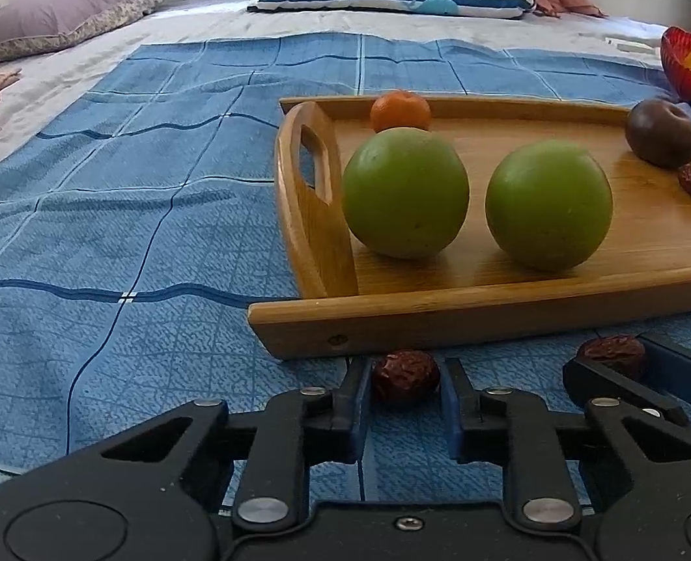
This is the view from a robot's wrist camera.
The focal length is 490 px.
* **depth of pixel (313,62):** 524 mm.
* **Euclidean distance pixel (609,528) to pixel (198,248):** 225 mm.
* **closest between pixel (226,291) and pixel (609,528):** Pixel (609,528).
* **d(pixel (194,274), pixel (531,264)):** 155 mm.
* **additional distance pixel (194,23) beyond pixel (531,264):** 768 mm.
